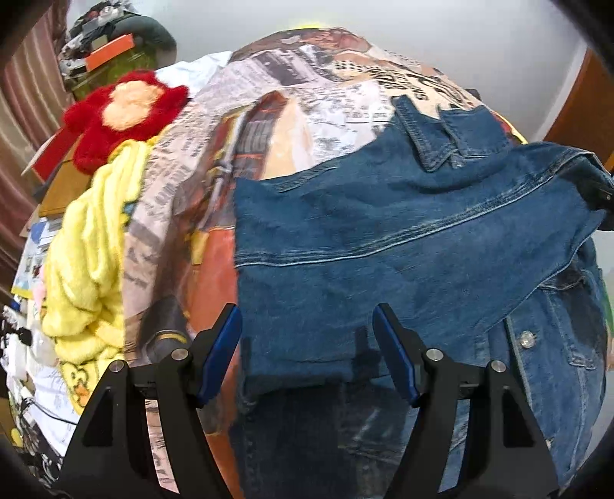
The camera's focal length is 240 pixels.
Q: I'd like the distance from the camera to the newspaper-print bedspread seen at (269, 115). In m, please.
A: Approximately 0.298 m.
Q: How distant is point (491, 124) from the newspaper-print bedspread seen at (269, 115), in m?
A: Approximately 0.328 m.
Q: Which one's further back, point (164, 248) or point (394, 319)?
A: Point (164, 248).
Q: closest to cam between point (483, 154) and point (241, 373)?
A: Point (241, 373).
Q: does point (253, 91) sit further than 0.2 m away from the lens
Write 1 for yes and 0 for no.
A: 1
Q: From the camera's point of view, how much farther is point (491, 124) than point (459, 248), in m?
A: Approximately 0.055 m.
